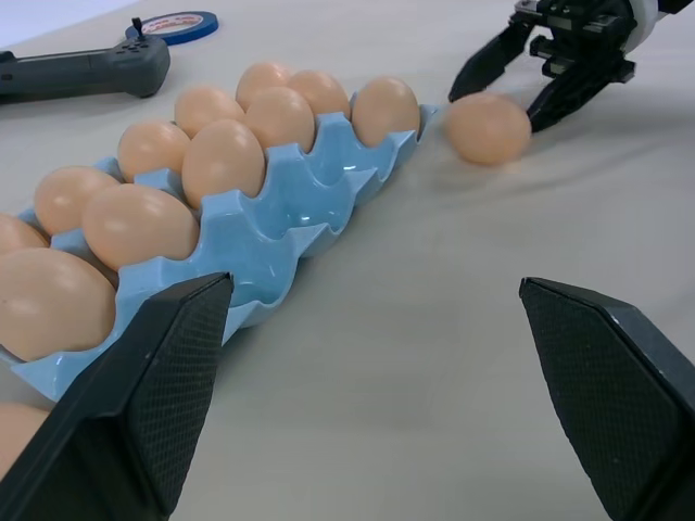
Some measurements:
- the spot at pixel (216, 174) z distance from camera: 20.2 cm
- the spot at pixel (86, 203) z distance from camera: 18.9 cm
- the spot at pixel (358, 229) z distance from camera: 24.8 cm
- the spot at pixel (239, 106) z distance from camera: 24.3 cm
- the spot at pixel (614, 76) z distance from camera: 27.2 cm
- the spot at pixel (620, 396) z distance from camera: 6.7 cm
